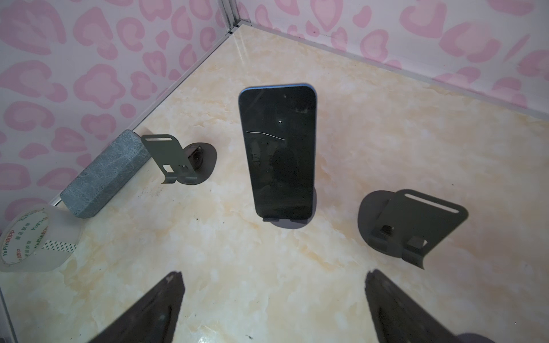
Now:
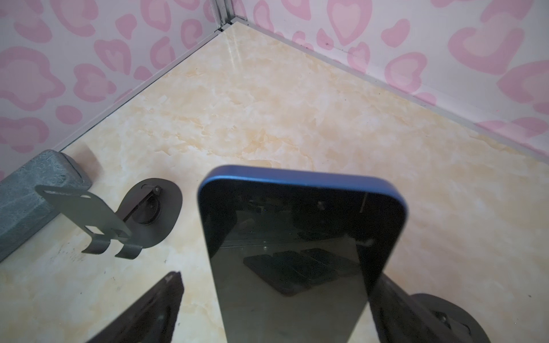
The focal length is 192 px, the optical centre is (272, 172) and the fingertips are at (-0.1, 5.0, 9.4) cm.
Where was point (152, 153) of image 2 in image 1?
[192, 127]
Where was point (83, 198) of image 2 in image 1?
[167, 141]
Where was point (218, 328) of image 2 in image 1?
[248, 222]
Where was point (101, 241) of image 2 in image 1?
[171, 177]
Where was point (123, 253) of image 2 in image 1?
[187, 182]
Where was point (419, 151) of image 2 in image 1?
[383, 102]
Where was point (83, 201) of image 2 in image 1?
[167, 143]
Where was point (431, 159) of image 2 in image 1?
[391, 107]
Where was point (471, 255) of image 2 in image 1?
[415, 165]
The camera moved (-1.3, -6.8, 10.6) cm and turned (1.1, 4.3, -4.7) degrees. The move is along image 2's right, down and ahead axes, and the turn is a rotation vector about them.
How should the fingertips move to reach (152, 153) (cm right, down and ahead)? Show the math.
Same point in image 1: (192, 127)
Lens distortion: small, but non-square pixels can throw off triangulation
Depth by eye ≈ 28.1 cm
Right of the camera ≈ -17.6 cm
Down from the camera ≈ -2.6 cm
From the fingertips = (right, down, depth) - fingertips = (-17.6, -2.6, 28.1) - (-0.1, 5.0, 9.4) = (-17.5, -7.6, 18.7) cm
Between the fingers? no
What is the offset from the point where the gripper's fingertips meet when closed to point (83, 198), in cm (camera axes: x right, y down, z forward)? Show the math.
Same point in image 1: (167, 141)
Lens distortion: small
Without the rotation = (167, 141) rotated by (-1.1, -4.3, 4.7) degrees = (151, 134)
Disparity in x = 151 - 83 = 68 px
Pixels from centre = 151 - 272 = -121 px
Depth = (focal length × move right - pixels from centre × move ahead) / disparity = (192 × (-1.3) - (-121) × 10.6) / 68 = (-249.6 - (-1282.6)) / 68 = 1033 / 68 = 15.2 cm
Right of the camera ≈ -15.0 cm
Down from the camera ≈ 1.9 cm
From the fingertips = (right, down, depth) - fingertips = (-15.0, 1.9, 15.2) - (-0.1, 5.0, 9.4) = (-14.9, -3.1, 5.8) cm
Between the fingers? no
